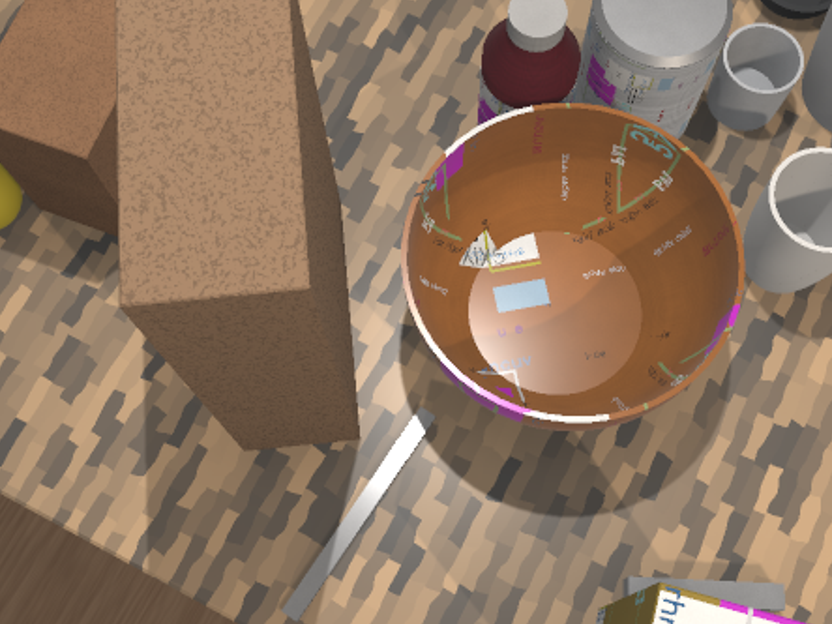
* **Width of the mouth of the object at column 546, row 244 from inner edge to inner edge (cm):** 16.7
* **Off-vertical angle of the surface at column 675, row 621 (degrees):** 90
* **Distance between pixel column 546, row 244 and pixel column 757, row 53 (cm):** 17.9
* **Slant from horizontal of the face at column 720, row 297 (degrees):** 81
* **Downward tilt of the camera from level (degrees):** 71
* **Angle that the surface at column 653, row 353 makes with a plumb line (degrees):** 37
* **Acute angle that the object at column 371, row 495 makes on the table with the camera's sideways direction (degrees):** 56
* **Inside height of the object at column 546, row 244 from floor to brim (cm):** 8.7
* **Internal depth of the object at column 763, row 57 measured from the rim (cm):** 4.2
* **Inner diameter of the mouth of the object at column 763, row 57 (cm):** 4.3
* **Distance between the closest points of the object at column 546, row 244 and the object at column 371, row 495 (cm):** 3.2
